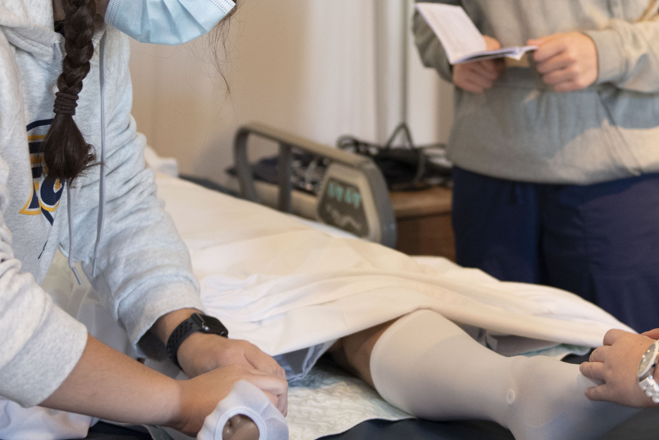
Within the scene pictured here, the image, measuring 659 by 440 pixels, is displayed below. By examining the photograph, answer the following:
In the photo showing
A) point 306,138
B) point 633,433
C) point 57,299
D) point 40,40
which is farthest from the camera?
point 306,138

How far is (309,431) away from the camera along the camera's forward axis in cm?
161

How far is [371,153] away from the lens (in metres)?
3.19

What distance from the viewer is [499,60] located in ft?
7.30

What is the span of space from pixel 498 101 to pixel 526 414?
913 millimetres

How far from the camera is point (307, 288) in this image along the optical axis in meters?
1.88

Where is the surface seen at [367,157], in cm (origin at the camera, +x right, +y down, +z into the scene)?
(8, -14, 268)

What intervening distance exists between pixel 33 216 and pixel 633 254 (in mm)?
1163

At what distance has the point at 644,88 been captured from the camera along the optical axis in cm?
208

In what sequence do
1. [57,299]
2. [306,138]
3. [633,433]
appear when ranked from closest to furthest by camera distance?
1. [633,433]
2. [57,299]
3. [306,138]

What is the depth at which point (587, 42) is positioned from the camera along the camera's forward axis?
200cm

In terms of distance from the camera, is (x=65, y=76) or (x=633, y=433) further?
(x=633, y=433)

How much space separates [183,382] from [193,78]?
76.5 inches

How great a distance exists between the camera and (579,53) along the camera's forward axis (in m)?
1.99

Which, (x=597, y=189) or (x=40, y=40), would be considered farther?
(x=597, y=189)

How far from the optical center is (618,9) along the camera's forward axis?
7.01ft

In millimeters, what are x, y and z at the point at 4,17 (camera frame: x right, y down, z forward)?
(-305, -193, 1181)

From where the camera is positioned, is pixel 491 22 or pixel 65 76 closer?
pixel 65 76

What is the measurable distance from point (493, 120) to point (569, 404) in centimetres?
95

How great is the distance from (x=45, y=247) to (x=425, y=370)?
0.51 m

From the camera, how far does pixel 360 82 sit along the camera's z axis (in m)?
3.34

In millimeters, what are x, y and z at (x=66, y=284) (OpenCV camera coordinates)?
(-407, 97, 1986)

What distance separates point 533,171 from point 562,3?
1.02 ft
